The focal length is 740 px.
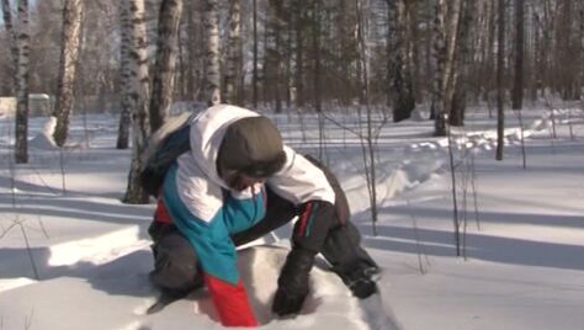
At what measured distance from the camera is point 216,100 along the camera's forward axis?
1037 centimetres

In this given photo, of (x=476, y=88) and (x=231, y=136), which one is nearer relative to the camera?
(x=231, y=136)

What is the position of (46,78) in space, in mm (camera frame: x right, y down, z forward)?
(-17004, -6018, 52102)

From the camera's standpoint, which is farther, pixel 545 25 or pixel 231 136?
pixel 545 25

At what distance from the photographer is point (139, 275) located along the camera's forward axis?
347 cm

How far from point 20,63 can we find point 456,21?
7.12 m

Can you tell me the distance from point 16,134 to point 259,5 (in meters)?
25.5

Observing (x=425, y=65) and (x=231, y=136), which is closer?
(x=231, y=136)

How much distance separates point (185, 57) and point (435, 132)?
99.6ft

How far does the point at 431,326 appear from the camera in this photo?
261 centimetres

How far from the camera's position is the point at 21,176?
29.2ft

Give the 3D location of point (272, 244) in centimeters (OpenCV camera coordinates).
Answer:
(-10, 43, 403)

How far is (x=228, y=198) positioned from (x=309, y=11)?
22731mm

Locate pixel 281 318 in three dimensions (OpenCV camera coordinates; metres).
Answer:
(-0.04, 0.61, 2.94)

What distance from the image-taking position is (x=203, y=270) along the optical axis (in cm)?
284

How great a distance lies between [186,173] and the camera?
9.47ft

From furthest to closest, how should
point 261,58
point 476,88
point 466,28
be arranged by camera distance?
point 261,58, point 476,88, point 466,28

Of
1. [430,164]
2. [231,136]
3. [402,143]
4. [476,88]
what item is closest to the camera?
[231,136]

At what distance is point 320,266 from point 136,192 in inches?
134

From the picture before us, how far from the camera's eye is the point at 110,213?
5.97 meters

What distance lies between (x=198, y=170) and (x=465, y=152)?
5639 millimetres

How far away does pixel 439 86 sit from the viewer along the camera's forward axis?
1160cm

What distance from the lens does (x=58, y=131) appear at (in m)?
14.0
